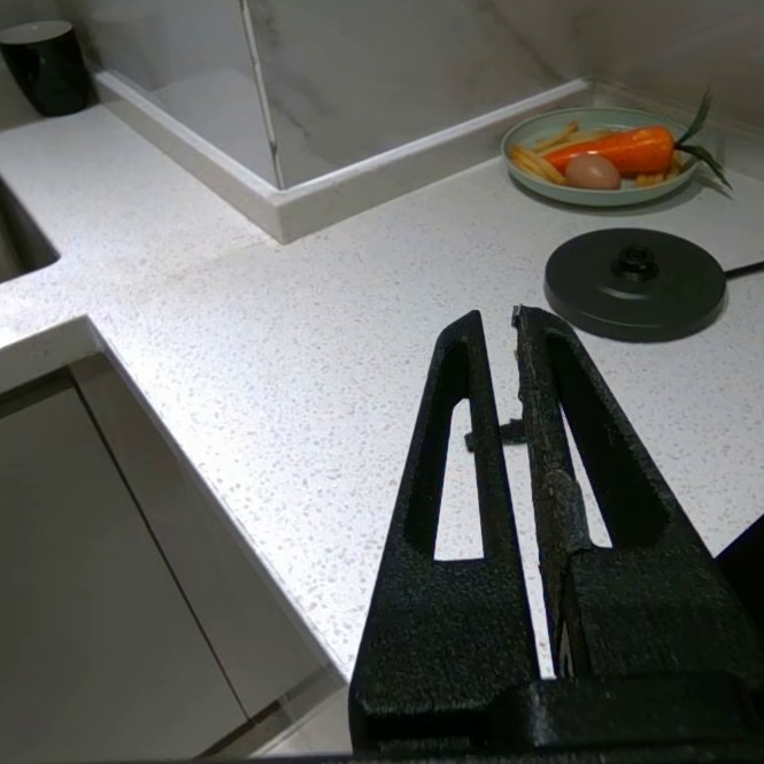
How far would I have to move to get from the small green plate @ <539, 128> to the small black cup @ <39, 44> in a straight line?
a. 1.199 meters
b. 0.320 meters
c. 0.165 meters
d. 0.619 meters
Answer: d
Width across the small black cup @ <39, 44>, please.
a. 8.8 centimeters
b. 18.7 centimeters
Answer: a
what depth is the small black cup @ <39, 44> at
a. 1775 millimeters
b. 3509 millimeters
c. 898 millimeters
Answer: c
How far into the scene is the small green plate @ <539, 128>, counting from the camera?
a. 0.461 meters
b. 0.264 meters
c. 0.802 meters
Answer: c
